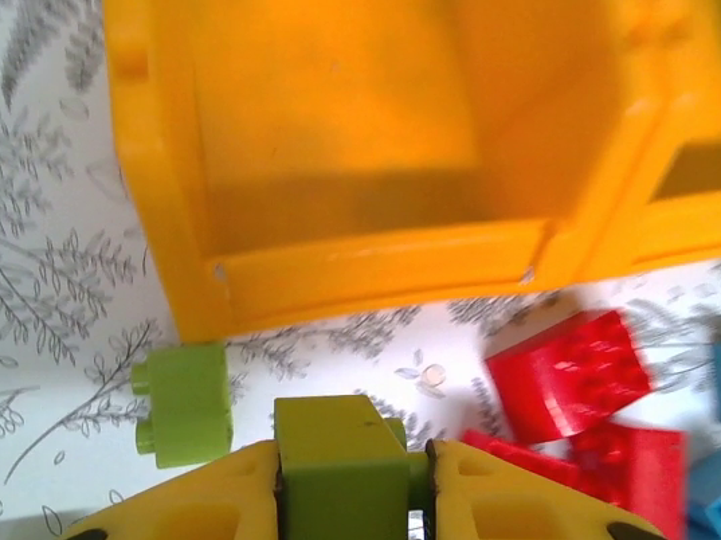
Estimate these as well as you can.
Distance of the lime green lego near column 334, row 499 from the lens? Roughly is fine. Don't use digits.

Eight centimetres

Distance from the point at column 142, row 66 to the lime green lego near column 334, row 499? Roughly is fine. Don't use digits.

Nine centimetres

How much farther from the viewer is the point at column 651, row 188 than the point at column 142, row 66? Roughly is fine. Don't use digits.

Four centimetres

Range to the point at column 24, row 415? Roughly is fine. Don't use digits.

Sixteen centimetres

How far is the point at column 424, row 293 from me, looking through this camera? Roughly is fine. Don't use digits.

Fifteen centimetres

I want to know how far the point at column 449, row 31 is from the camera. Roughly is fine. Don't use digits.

Twenty centimetres

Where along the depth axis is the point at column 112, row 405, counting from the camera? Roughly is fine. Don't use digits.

Sixteen centimetres

